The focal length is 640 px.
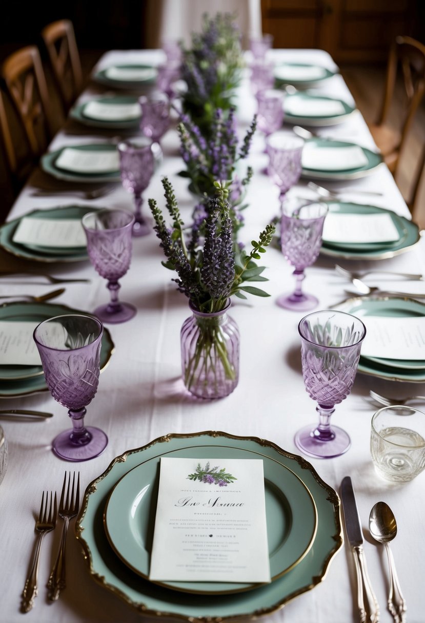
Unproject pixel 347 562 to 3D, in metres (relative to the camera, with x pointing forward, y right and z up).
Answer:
(0.81, 0.17, -0.32)

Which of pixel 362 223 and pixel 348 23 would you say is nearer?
pixel 362 223

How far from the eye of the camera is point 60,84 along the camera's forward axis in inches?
116

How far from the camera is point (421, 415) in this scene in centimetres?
100

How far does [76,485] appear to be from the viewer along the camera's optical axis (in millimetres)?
927

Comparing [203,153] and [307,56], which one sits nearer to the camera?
[203,153]

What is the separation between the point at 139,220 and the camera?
1686 mm

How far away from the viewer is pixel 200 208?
1387 millimetres

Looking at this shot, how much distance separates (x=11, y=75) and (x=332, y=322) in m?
1.84

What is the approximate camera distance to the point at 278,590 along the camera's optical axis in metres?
0.74

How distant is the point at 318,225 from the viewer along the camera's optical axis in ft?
4.14

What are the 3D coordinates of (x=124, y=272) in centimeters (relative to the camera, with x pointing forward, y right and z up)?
(131, -18, 8)

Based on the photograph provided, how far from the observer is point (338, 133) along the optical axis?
2188mm

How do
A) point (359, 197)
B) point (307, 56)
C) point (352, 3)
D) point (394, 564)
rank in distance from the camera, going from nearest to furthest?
point (394, 564)
point (359, 197)
point (307, 56)
point (352, 3)

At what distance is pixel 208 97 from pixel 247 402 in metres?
1.26

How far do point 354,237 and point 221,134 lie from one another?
0.40 m

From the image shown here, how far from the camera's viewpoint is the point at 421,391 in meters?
1.10

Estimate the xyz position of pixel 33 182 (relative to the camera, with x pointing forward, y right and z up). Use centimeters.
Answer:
(190, -53, 38)

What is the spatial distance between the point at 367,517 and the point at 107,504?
350 mm

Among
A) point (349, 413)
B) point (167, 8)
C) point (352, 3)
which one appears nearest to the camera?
point (349, 413)

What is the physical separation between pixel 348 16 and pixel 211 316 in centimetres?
532

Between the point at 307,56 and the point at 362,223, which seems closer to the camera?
the point at 362,223

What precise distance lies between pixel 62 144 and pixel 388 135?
1531 mm
